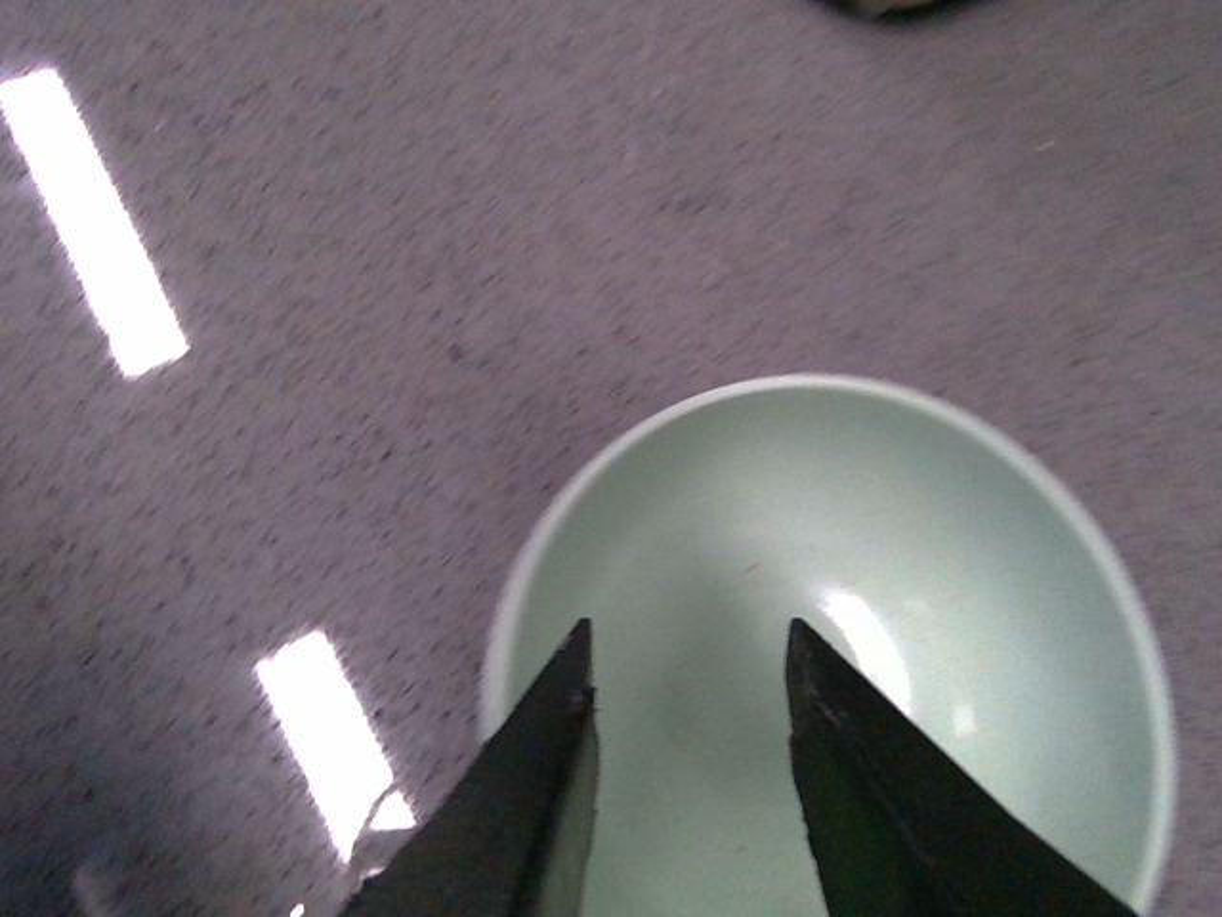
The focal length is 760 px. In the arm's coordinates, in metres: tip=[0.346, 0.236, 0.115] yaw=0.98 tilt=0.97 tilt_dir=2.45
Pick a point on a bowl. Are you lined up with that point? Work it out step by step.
Bowl: pixel (854, 507)
Spot straight below the gripper: (578, 729)
Error right in the image ~ 0.065 m
Error up in the image ~ 0.052 m
Image right, in the arm's axes = (cos(yaw), sin(yaw)) = (cos(0.98), sin(0.98)) = (0.557, 0.830)
Image up, in the arm's axes = (-sin(yaw), cos(yaw)) = (-0.830, 0.557)
Move = error right * image right + error up * image up = 0.065 * (0.557, 0.830) + 0.052 * (-0.830, 0.557) = (-0.007, 0.083) m
Target = tip + move = (0.346, 0.236) + (-0.007, 0.083) = (0.339, 0.319) m
Distance to move = sqrt((-0.007)**2 + 0.083**2) = 0.083 m
Lined up (within 0.02 m)? 0.083 >= 0.02, so no
